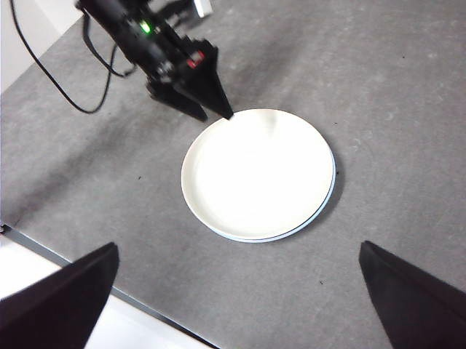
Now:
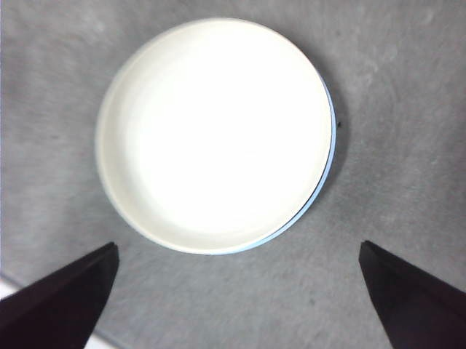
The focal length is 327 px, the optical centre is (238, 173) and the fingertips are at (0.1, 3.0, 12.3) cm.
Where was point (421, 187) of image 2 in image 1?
[392, 210]
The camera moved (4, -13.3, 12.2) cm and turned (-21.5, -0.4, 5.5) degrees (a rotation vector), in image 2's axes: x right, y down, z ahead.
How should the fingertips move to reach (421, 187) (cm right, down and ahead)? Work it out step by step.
Same point in image 1: (392, 210)
Lens distortion: small
With the camera's turn undone = (392, 210) rotated by (21.5, 0.4, -5.5) degrees = (398, 69)
Parallax in y = 69 - 187 = -118 px
Pixels from centre = 69 - 173 = -104 px
Depth = (focal length · move down - pixels from centre · move ahead) / parallax = (327 · (-13.3) - (-104) · 12.2) / (-118) = (-4349.1 - (-1268.8)) / (-118) = -3080.3 / (-118) = 26.1 cm
Right of the camera = (x - centre x) · depth / focal length = (421 - 238) · 26.1 / 327 = 14.6 cm
Down from the camera = (y - centre y) · depth / focal length = (187 - 173) · 26.1 / 327 = 1.1 cm
From the fingertips = (right, down, depth) - fingertips = (14.6, 1.1, 26.1) - (0.1, 3.0, 12.3) = (14.5, -1.9, 13.8) cm
Would closing now pinch that exact spot? no
